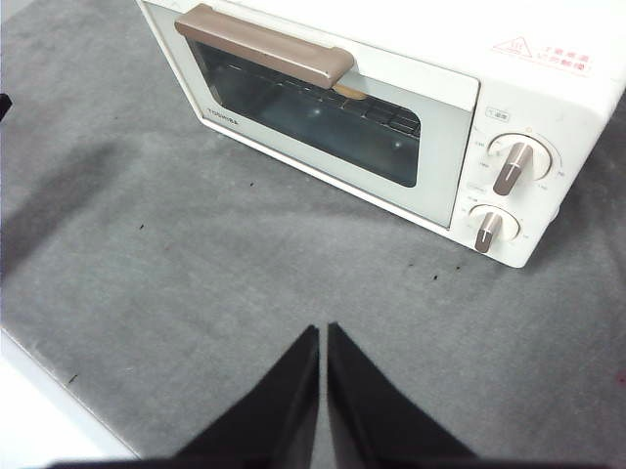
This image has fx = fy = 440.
From where the picture was taken, the handle at x=314, y=63 is about 274 millimeters away.
From the image, the width of the handle at x=314, y=63 is estimated at 25 millimeters.
